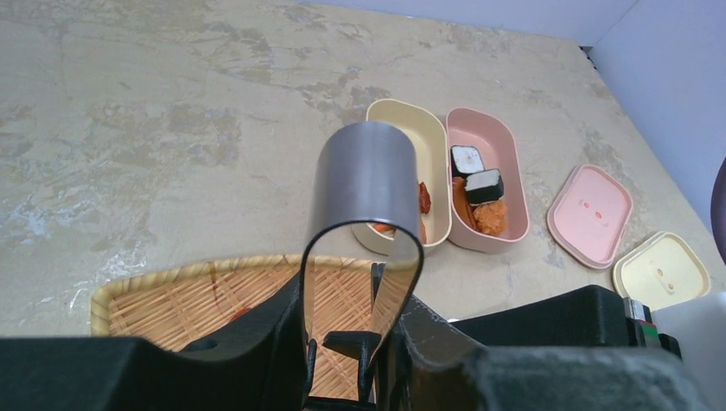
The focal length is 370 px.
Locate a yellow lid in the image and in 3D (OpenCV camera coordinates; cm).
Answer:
(662, 272), at (41.4, 9.3, 50.0)

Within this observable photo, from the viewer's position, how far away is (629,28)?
2.442ft

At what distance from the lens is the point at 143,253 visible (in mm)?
321

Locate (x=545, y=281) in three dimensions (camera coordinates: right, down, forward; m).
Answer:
(0.220, 0.091, 0.440)

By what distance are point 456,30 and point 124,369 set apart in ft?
2.384

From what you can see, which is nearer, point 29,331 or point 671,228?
point 29,331

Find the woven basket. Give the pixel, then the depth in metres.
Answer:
[195, 300], 0.296 metres

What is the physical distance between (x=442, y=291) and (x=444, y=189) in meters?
0.110

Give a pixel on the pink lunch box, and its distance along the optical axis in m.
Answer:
(514, 170), 0.465 m

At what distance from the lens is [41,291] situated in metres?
0.286

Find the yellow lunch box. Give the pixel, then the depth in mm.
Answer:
(433,153), 461 mm

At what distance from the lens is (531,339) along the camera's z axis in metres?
0.137

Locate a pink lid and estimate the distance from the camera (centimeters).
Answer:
[591, 214], 51.6 centimeters

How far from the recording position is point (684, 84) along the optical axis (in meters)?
0.662

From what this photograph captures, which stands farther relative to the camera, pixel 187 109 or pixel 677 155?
pixel 677 155

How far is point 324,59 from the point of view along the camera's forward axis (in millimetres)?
513

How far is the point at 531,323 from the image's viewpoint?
0.139m

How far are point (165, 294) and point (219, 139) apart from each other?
180 millimetres

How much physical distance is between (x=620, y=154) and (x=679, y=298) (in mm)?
254

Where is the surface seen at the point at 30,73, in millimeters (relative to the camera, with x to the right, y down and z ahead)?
(-329, -130, 370)

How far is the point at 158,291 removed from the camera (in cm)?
28.1

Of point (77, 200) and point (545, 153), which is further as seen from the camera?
point (545, 153)
